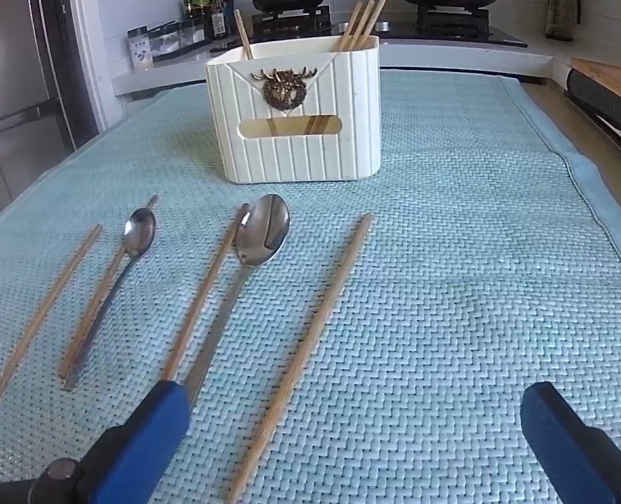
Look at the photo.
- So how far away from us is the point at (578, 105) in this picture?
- About 53.4 centimeters
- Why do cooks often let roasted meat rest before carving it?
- Resting helps the meat hold on to more of its juices when it is cut.
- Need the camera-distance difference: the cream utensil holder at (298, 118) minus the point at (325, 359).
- About 13.2 centimeters
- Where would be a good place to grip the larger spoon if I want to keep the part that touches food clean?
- By its handle
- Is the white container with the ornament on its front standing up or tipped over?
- Standing upright
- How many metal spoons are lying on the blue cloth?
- Two
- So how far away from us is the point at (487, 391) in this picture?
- About 18.3 centimeters
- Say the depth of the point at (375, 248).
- About 29.0 centimeters
